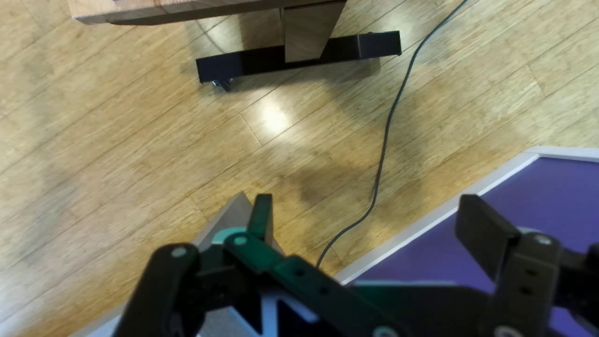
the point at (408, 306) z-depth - 8.9cm
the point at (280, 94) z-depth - 85.4cm
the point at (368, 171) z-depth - 89.6cm
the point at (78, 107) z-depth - 80.5cm
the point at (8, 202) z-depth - 83.8cm
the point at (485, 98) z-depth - 88.5cm
